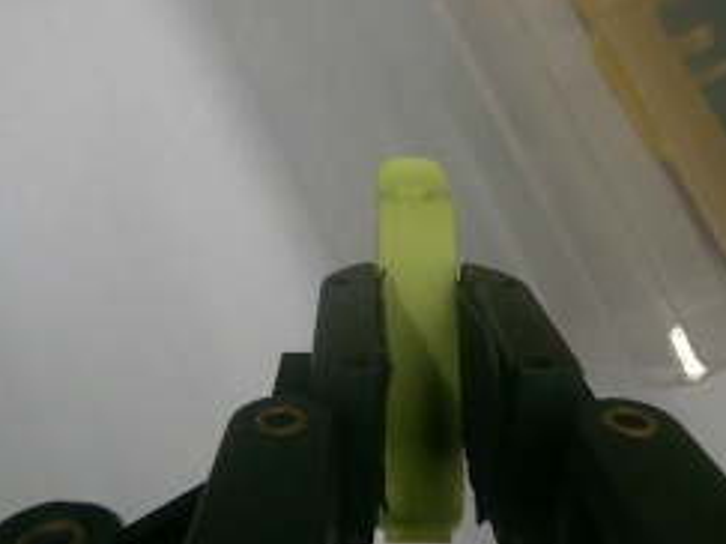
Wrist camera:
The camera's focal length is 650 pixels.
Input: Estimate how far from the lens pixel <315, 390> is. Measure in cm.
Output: Around 7.6 cm.
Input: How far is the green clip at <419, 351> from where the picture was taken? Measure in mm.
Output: Around 93 mm.
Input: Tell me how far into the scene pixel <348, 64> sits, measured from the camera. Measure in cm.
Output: It's 25.9 cm away.
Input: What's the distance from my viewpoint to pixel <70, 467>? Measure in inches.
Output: About 8.9 in from the camera.
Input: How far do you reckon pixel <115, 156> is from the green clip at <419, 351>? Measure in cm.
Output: It comes to 19.2 cm.
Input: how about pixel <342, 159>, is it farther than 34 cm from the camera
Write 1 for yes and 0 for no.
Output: 0
